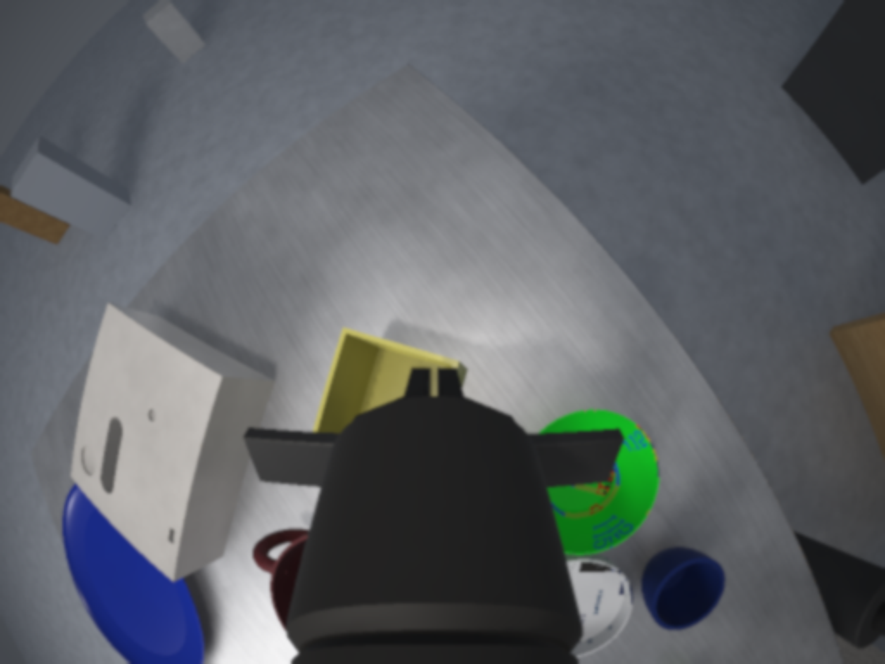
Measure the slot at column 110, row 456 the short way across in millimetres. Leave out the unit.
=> 20
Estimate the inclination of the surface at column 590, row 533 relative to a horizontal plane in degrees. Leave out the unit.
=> 62
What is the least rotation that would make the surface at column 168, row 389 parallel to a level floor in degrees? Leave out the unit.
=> 0
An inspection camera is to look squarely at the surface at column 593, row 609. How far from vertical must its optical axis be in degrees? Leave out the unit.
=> 0
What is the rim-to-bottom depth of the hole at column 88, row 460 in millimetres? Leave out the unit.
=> 3
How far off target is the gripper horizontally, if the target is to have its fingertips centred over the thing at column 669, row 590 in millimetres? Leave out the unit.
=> 211
